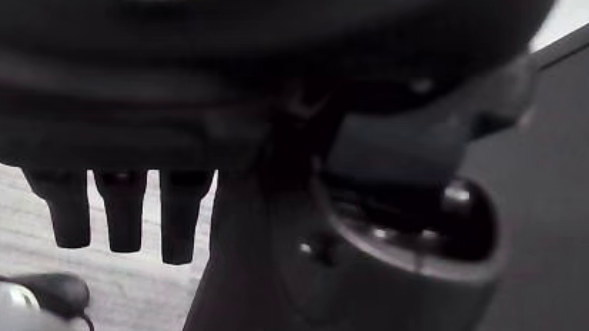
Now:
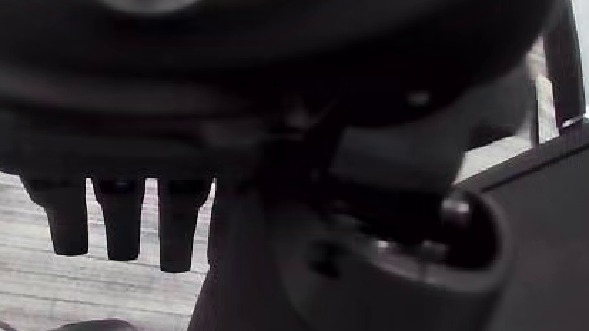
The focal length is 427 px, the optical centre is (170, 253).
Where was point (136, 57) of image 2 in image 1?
on the gripper
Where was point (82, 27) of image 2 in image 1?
on the gripper
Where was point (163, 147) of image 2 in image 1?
on the gripper
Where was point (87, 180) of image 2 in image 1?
on the gripper
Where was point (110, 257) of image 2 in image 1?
on the gripper
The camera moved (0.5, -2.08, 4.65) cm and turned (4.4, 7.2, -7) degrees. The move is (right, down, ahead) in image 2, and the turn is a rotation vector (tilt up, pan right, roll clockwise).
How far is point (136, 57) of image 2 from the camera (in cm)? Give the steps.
Same point in image 1: it moves with the camera, so can't triangulate
Estimated depth: about 4.7 cm
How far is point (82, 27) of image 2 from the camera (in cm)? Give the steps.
Same point in image 1: it moves with the camera, so can't triangulate
Estimated depth: about 4.4 cm
